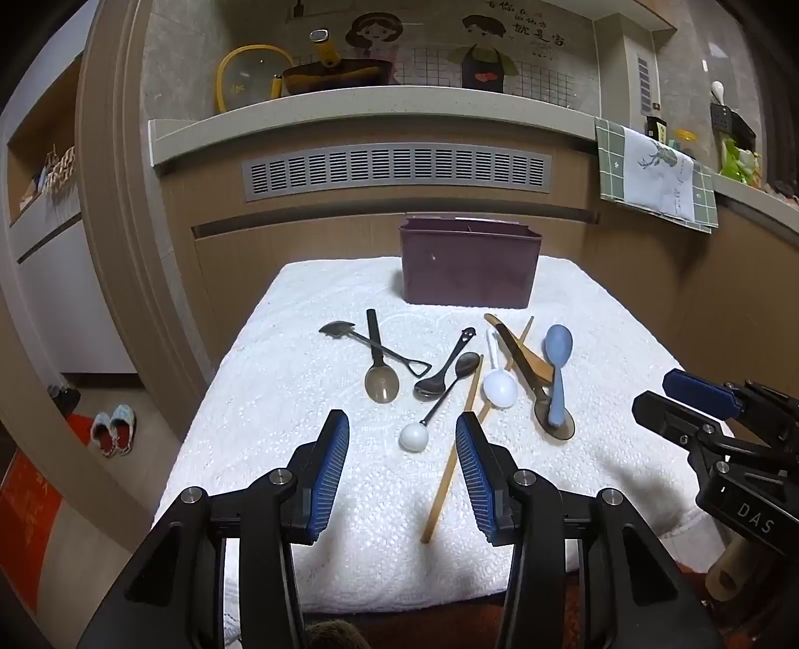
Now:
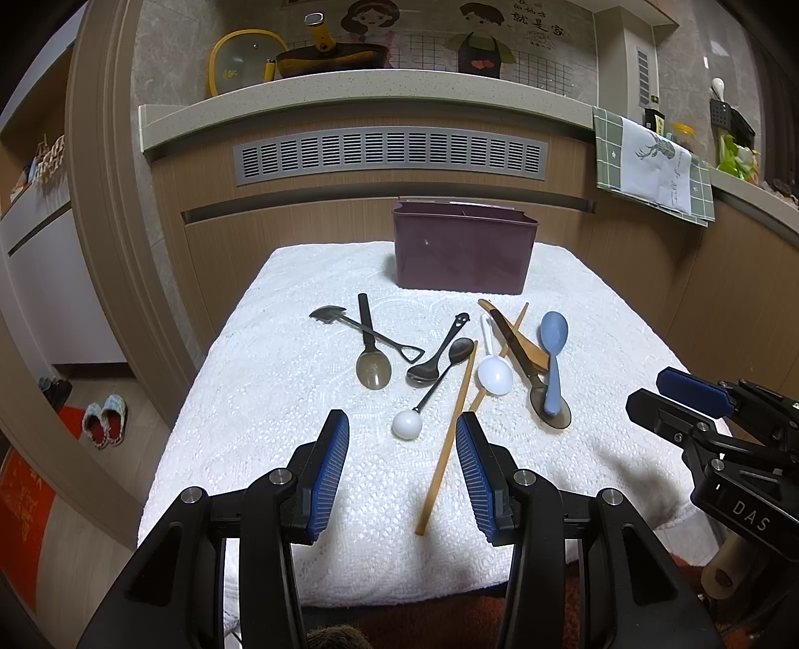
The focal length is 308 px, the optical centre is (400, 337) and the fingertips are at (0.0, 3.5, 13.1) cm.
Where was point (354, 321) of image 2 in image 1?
[363, 336]
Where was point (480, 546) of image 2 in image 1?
[483, 553]
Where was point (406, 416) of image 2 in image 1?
[413, 429]
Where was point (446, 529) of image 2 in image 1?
[450, 537]
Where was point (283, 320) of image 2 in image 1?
[292, 334]
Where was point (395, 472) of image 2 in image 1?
[401, 482]
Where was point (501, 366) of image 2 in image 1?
[506, 379]
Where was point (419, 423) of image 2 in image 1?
[425, 435]
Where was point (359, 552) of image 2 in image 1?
[366, 559]
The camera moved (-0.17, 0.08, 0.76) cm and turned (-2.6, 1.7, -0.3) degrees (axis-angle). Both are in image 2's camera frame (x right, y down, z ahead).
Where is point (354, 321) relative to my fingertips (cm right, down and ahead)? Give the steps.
Match in image 1: (363, 336)
Lens distortion: small
Without the rotation = (363, 336) rotated by (2.6, -1.7, 0.3) degrees = (354, 322)
Disparity in y = 322 − 321 = 1 px, too small to triangulate
Estimated depth ≈ 33.5 cm
Right of the camera = (x − centre x) × depth / focal length = (354 − 400) × 33.5 / 308 = -5.0 cm
Down from the camera = (y − centre y) × depth / focal length = (321 − 337) × 33.5 / 308 = -1.7 cm
From the fingertips = (right, down, depth) − fingertips = (-5.0, -1.7, 33.5) − (0.0, 3.5, 13.1) = (-5.0, -5.2, 20.4) cm
Would the fingertips close on that exact spot? no
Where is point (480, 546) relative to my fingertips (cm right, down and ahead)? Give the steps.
Match in image 1: (483, 553)
Lens distortion: too large to triangulate
Estimated depth ≈ 15.3 cm
Right of the camera ≈ 4.9 cm
Down from the camera ≈ 12.8 cm
From the fingertips = (right, down, depth) − fingertips = (4.9, 12.8, 15.3) − (0.0, 3.5, 13.1) = (4.9, 9.3, 2.2) cm
Would the fingertips close on that exact spot? no
